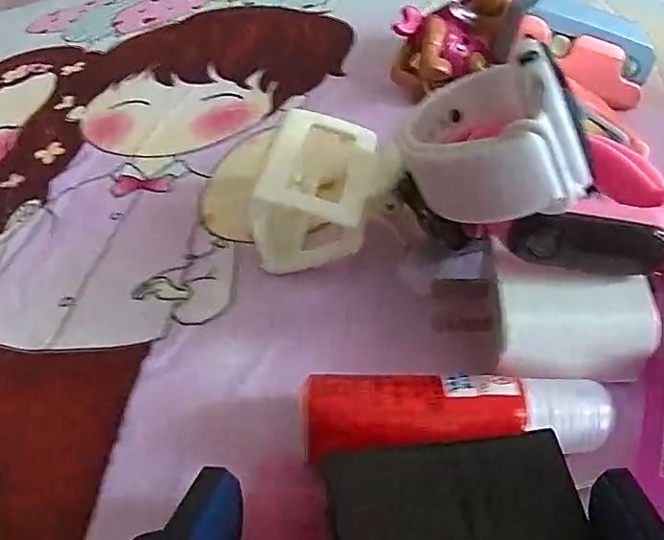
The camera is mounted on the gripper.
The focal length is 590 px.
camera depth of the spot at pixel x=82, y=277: 0.192 m.
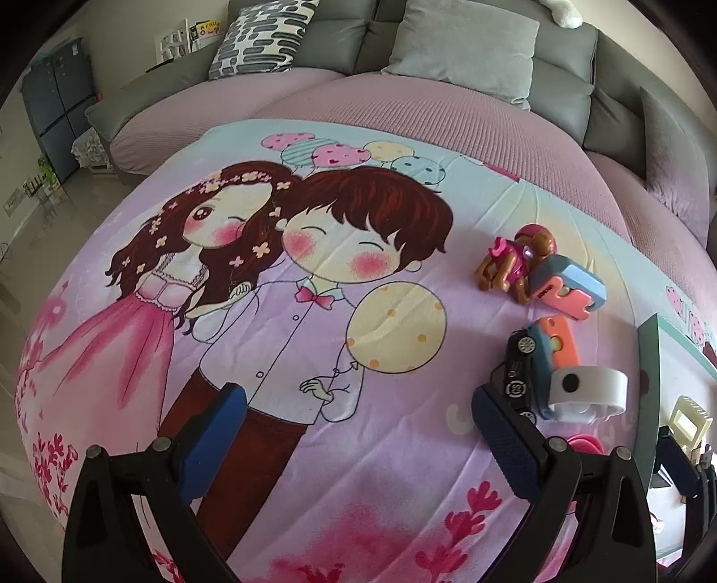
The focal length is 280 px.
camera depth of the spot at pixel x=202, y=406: 0.140 m.
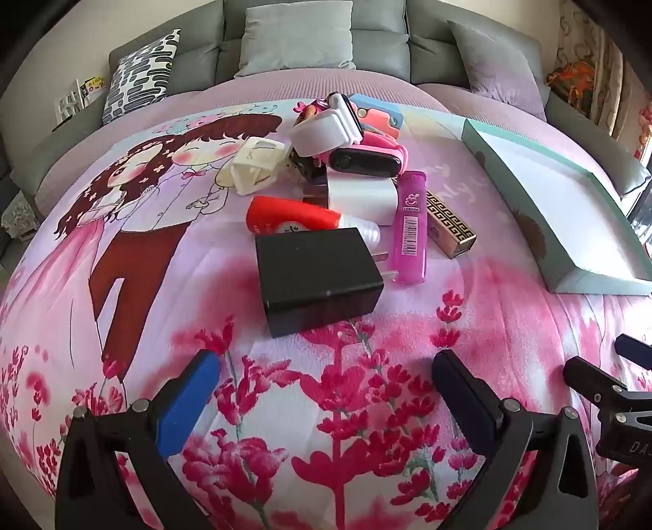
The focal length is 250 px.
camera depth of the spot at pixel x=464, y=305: 0.121 m.
